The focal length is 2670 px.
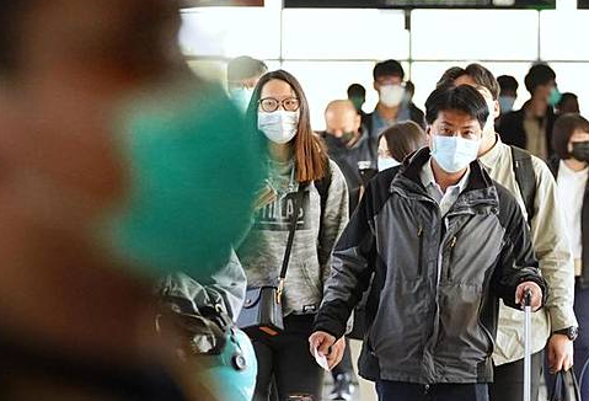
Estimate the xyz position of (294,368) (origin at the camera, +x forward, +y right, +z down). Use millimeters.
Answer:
(9599, 0, 604)

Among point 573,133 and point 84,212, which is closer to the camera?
point 84,212

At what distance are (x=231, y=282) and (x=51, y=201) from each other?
242 millimetres

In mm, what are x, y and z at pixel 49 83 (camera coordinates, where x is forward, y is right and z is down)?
(1029, -94, -45)

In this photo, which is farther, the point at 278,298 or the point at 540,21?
the point at 540,21

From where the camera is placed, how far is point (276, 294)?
9.52m

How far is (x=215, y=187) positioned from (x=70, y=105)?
96 millimetres

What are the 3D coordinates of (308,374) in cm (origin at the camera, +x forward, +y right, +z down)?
(957, 5, 62)

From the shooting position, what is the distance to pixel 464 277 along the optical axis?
8.43 metres

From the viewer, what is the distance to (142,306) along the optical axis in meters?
1.07

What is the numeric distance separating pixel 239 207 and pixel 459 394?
734cm

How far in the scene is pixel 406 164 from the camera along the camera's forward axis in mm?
8777

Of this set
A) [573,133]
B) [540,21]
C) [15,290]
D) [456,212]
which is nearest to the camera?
[15,290]

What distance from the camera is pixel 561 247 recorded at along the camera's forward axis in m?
9.38

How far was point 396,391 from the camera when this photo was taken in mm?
8485

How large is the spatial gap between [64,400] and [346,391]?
16025 millimetres

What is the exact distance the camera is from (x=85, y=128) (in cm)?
103

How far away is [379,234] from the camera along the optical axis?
28.5ft

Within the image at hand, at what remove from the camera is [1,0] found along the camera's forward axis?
1019 millimetres

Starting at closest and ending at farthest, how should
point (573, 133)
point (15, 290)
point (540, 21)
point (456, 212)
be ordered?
point (15, 290), point (456, 212), point (573, 133), point (540, 21)

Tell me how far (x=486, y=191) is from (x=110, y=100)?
7.62 metres

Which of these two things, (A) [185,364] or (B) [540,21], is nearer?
(A) [185,364]

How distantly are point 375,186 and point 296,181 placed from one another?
1174 millimetres
